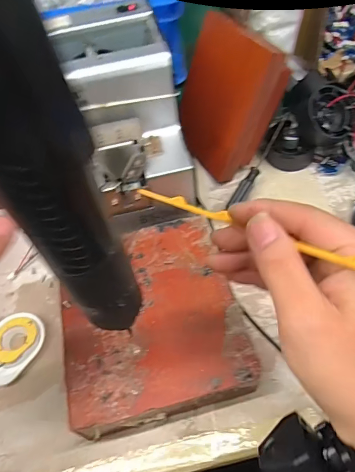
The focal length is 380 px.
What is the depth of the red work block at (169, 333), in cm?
29.7
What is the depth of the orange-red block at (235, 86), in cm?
38.6
